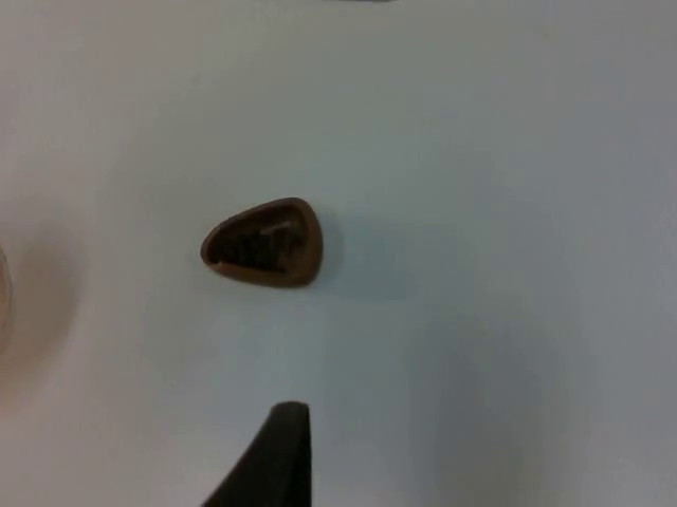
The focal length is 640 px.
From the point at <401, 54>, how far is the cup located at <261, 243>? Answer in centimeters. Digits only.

23.1

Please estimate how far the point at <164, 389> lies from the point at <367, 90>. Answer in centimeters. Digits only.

31.2

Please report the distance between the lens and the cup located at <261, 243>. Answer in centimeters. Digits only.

50.6

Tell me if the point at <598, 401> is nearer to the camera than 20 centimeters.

no

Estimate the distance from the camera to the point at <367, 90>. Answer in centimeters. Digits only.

58.0

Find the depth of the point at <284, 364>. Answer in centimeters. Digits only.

47.1

